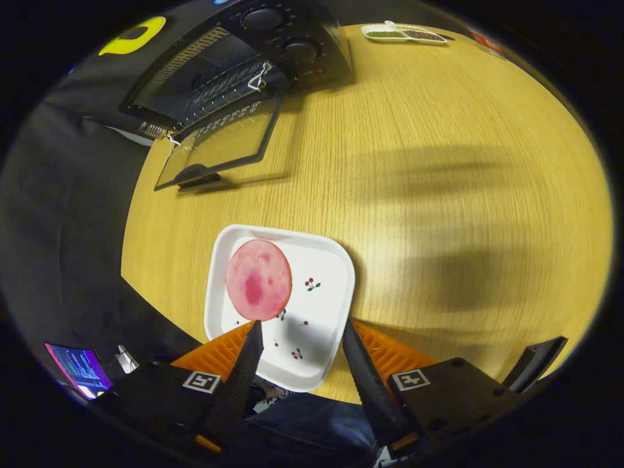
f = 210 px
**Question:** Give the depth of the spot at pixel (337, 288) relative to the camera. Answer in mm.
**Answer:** 152

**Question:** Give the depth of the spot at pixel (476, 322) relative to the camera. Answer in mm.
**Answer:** 103

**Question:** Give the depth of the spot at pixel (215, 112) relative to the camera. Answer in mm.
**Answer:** 230

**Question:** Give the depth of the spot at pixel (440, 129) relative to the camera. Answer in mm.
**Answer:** 131

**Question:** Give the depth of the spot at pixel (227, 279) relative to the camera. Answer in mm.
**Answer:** 203

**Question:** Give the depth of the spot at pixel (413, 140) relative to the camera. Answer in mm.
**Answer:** 142

